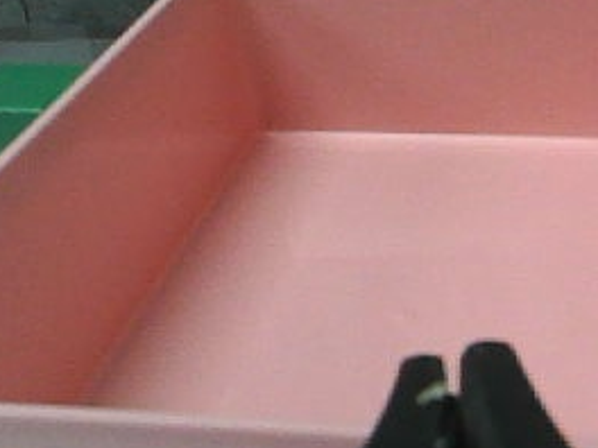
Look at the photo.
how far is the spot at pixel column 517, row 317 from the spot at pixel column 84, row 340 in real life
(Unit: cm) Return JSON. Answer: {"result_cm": 15.8}
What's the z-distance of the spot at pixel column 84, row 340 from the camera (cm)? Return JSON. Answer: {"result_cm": 41.7}
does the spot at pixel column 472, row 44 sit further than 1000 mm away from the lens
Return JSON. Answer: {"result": false}
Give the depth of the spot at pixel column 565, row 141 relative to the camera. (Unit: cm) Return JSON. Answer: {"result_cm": 52.2}
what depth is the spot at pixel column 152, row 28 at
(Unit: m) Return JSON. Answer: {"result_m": 0.458}
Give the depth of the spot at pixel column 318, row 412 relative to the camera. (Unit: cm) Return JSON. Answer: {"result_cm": 39.3}
